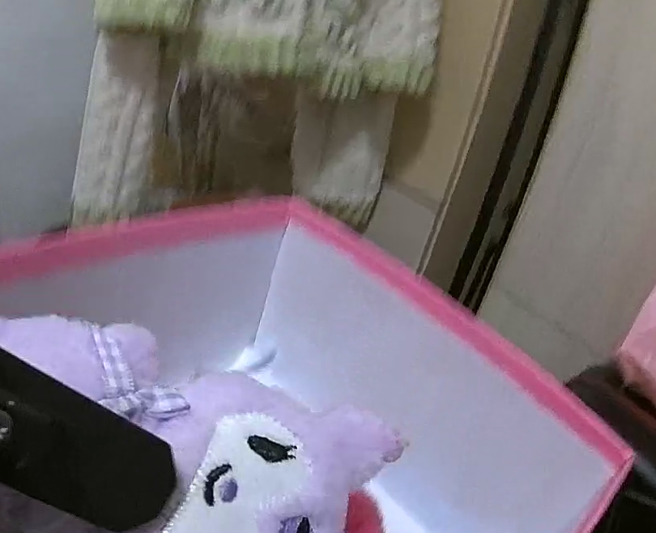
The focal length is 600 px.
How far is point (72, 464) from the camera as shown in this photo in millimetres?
80

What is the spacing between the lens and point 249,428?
123 millimetres

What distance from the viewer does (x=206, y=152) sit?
137.9 centimetres

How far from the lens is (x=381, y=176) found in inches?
45.84

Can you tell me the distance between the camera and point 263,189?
4.155 ft

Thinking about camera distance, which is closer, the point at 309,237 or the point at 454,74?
the point at 309,237

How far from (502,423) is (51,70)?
1320mm

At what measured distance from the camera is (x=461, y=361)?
25.2cm

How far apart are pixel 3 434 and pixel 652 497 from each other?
2.489 feet

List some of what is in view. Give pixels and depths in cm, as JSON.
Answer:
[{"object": "box", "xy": [454, 330], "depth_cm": 25.3}]

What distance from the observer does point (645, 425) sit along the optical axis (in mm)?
692

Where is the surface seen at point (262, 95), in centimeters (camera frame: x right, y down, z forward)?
(-12.3, -36.0, 122.9)

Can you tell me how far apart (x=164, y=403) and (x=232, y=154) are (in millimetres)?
1272

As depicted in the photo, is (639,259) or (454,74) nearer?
(639,259)

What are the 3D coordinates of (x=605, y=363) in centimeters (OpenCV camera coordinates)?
(42.3, 12.1, 83.7)

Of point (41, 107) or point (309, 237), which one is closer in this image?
point (309, 237)

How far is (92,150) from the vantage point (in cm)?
83.1

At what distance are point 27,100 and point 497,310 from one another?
108.0 cm
